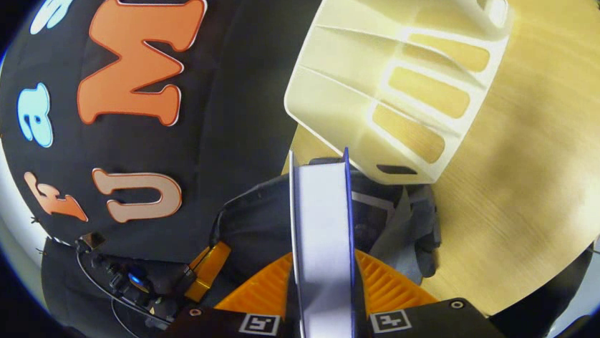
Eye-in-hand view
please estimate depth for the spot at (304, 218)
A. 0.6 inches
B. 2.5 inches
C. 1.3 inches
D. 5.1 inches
D. 5.1 inches
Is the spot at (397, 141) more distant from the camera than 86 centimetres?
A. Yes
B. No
B. No
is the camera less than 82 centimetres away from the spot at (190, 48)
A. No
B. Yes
B. Yes
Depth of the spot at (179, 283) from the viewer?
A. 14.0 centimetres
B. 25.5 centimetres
B. 25.5 centimetres
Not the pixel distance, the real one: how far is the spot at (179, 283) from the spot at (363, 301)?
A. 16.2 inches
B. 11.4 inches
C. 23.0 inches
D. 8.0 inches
B. 11.4 inches
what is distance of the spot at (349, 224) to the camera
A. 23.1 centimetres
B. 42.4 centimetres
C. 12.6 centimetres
C. 12.6 centimetres
